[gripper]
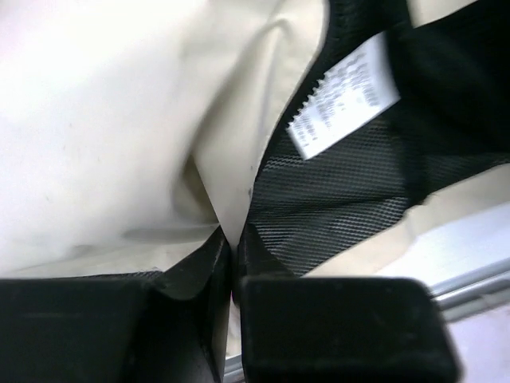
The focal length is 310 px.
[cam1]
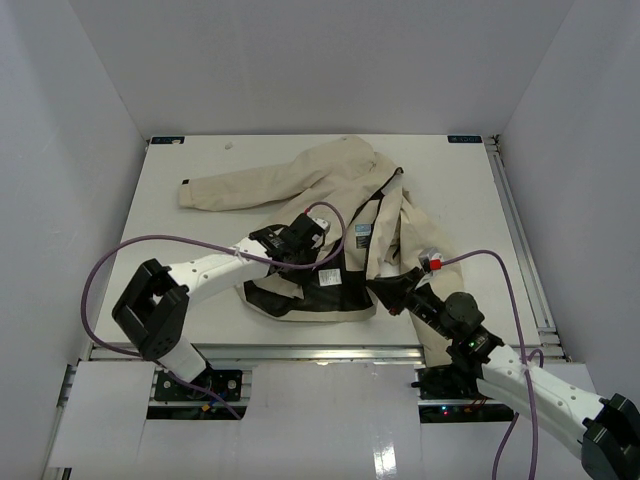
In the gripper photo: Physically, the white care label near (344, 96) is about 60mm in length.
